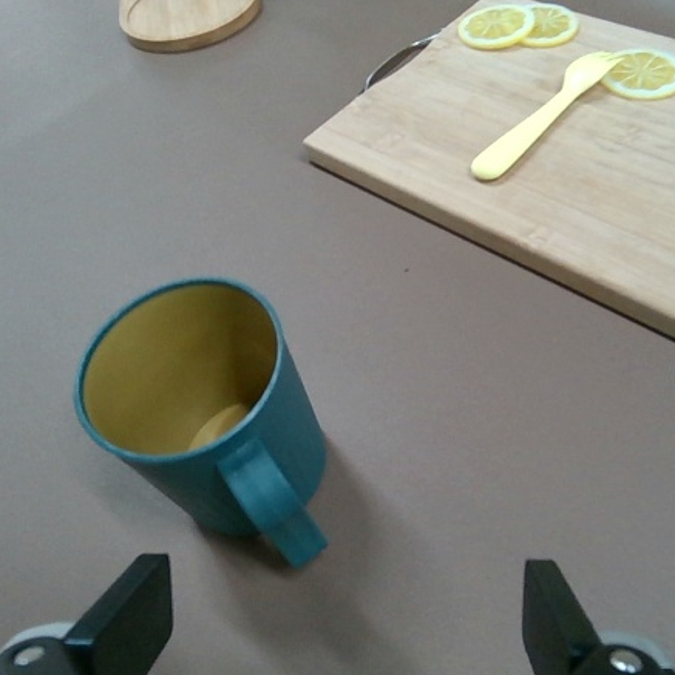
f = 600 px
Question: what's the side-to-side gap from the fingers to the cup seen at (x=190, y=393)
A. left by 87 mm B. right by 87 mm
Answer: A.

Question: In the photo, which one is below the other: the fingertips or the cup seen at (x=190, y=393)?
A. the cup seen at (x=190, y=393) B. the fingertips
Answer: B.

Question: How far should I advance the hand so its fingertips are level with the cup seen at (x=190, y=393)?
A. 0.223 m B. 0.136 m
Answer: B.

